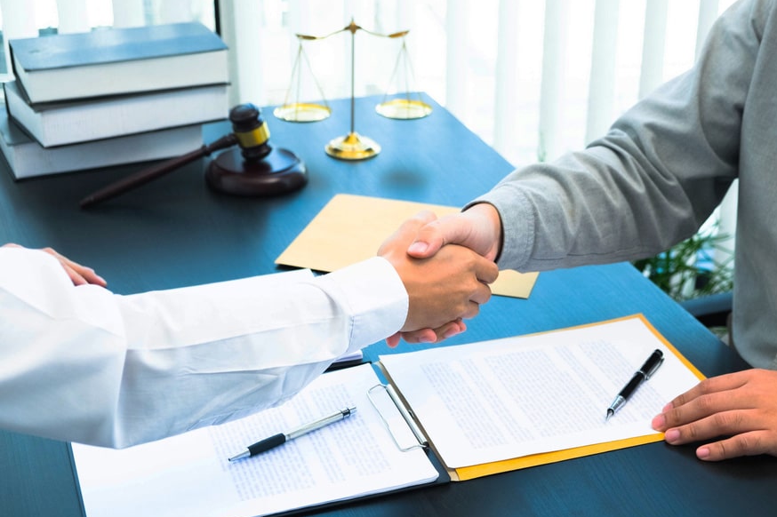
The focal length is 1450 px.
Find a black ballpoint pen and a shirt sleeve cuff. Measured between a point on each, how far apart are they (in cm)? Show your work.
Black ballpoint pen: pixel (291, 434), depth ≈ 135.0 cm
Shirt sleeve cuff: pixel (369, 299), depth ≈ 141.6 cm
Offset across the image ≈ 14.1 cm
Depth offset = 141.6 − 135.0 = 6.6 cm
Total distance = √(offset across the image² + depth offset²) = √(14.1² + 6.6²) = 15.6 cm
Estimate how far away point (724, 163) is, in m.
1.705
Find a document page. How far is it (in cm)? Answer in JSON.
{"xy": [538, 391], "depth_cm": 143.5}
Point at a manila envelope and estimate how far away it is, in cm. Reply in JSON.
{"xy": [365, 235], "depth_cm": 172.4}
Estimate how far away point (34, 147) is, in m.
1.843
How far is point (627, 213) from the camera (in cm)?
165.9
